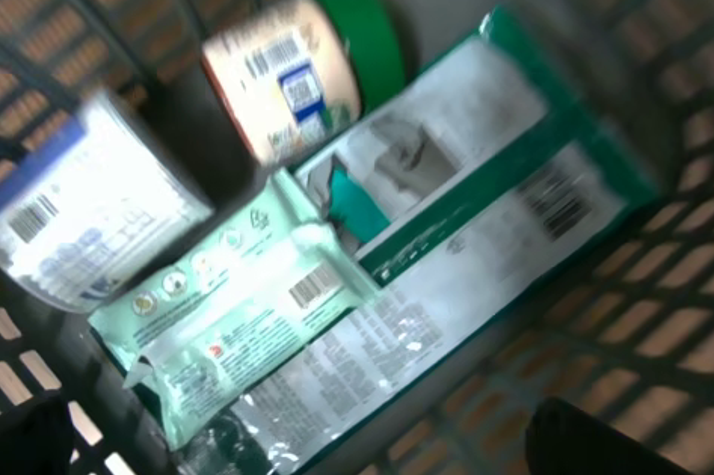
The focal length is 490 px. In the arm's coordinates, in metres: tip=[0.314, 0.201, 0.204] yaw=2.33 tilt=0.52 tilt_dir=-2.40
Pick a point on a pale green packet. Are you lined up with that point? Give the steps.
Pale green packet: pixel (280, 302)
Where the gripper would land: (300, 336)
Gap right in the picture ≈ -0.010 m
Gap up in the picture ≈ 0.017 m
Picture right, in the arm's axes = (cos(yaw), sin(yaw)) = (cos(2.33), sin(2.33)) = (-0.688, 0.725)
Picture up, in the arm's axes = (-sin(yaw), cos(yaw)) = (-0.725, -0.688)
Move = gap right × picture right + gap up × picture up = -0.010 × (-0.688, 0.725) + 0.017 × (-0.725, -0.688) = (-0.005, -0.019) m
Target = tip + move = (0.314, 0.201) + (-0.005, -0.019) = (0.309, 0.182) m
Length of the move = √((-0.005)² + (-0.019)²) = 0.01965 m
Lined up (within 0.02 m)? 0.01965 < 0.02, so yes
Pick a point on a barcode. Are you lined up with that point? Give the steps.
Barcode: pixel (554, 201)
Where the gripper would land: (300, 336)
Gap right in the picture ≈ 0.140 m
Gap up in the picture ≈ 0.073 m
Picture right, in the arm's axes = (cos(yaw), sin(yaw)) = (cos(2.33), sin(2.33)) = (-0.688, 0.725)
Picture up, in the arm's axes = (-sin(yaw), cos(yaw)) = (-0.725, -0.688)
Move = gap right × picture right + gap up × picture up = 0.140 × (-0.688, 0.725) + 0.073 × (-0.725, -0.688) = (-0.149, 0.051) m
Target = tip + move = (0.314, 0.201) + (-0.149, 0.051) = (0.165, 0.252) m
Length of the move = √((-0.149)² + 0.051²) = 0.157 m
Lined up (within 0.02 m)? 0.157 ≥ 0.02, so no
